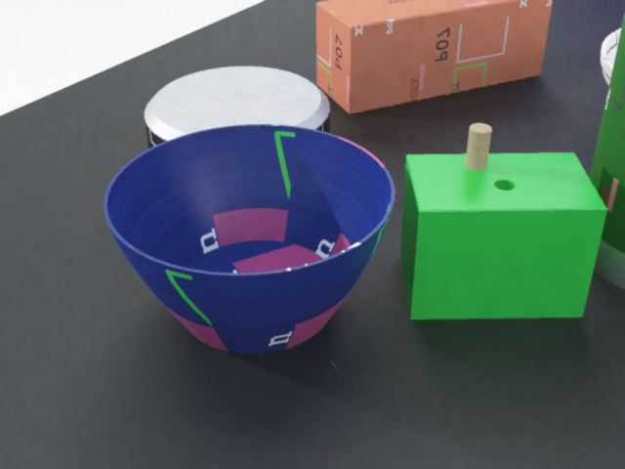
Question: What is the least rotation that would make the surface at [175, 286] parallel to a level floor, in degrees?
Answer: approximately 72°

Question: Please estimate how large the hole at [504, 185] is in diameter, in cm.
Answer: approximately 0.7 cm

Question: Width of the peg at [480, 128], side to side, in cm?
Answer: approximately 0.8 cm

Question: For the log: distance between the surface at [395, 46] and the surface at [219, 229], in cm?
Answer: approximately 16.3 cm

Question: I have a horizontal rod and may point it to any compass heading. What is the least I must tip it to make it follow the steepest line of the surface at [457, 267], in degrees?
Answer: approximately 90°

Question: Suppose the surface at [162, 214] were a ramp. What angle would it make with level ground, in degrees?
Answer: approximately 67°

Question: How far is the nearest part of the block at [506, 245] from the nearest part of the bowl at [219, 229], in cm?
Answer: approximately 0.8 cm

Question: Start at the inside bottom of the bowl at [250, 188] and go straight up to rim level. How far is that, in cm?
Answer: approximately 4.3 cm

